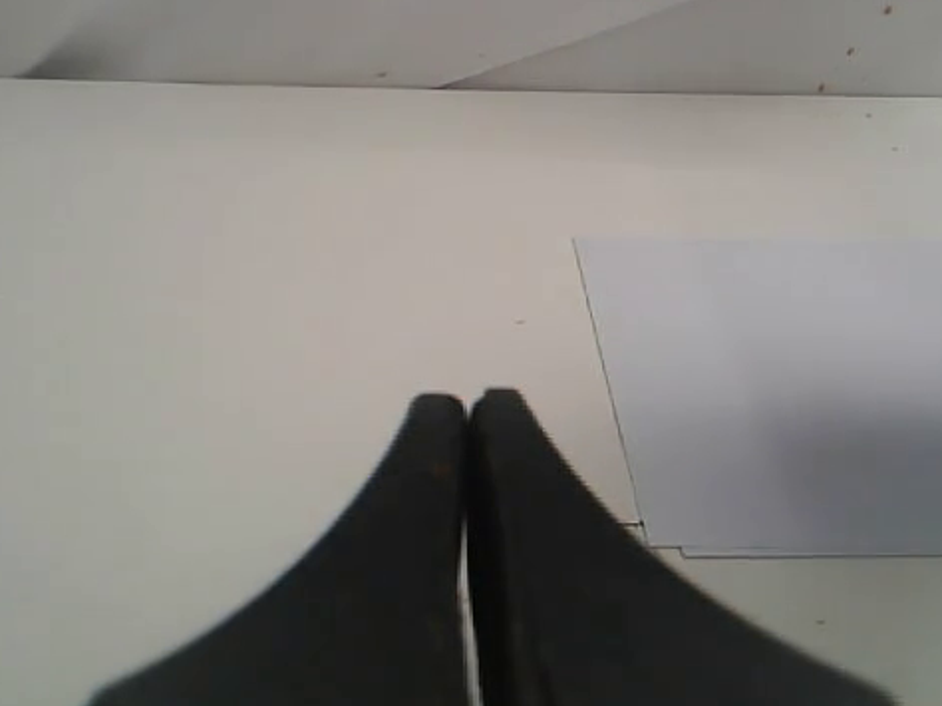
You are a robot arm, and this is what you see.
Laterally, the paper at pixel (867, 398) lies away from the gripper tips by 179 millimeters right.
